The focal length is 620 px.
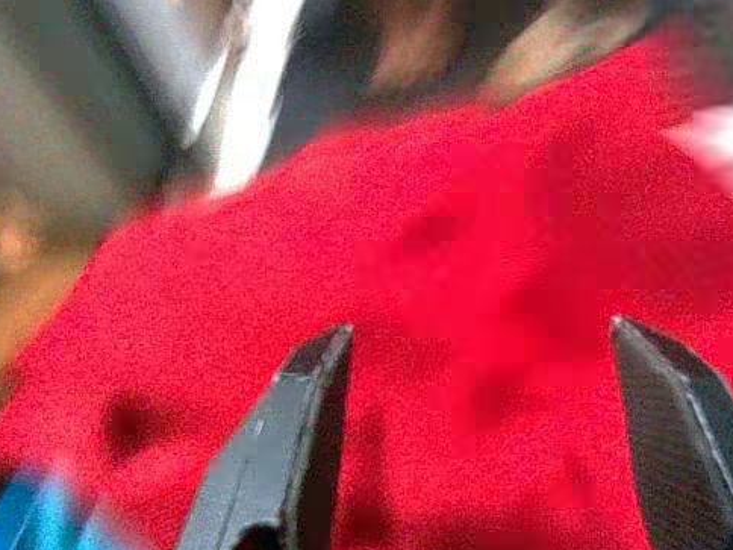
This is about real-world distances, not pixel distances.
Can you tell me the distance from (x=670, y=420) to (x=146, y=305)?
123mm

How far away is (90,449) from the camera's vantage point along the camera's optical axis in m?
0.14

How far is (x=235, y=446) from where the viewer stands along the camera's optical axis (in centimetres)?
7.9

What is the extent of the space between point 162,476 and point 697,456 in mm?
108

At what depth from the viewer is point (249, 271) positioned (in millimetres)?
163

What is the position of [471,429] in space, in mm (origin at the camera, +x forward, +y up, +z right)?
(146, -37, 25)

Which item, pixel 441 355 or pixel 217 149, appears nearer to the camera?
pixel 441 355

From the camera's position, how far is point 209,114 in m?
1.00

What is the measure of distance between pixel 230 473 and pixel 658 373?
6.1 cm

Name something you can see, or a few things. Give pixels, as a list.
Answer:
- red clothes (495, 281)

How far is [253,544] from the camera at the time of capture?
6.9cm

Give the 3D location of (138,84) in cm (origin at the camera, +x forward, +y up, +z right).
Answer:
(92.2, 28.0, -33.3)

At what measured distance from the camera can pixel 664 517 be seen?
0.08 m

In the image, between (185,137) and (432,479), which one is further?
(185,137)

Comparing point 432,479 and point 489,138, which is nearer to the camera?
point 432,479

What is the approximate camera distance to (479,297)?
0.16 meters

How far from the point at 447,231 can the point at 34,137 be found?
2.958 feet

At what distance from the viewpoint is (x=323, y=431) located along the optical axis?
0.09 meters
